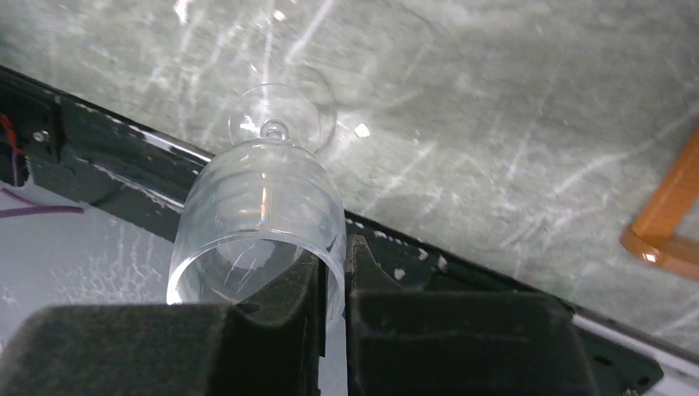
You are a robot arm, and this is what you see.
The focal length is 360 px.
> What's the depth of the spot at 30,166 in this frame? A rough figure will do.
41cm
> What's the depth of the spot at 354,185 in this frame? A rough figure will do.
31cm
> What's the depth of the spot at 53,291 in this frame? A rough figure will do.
51cm
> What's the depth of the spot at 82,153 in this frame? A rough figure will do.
38cm
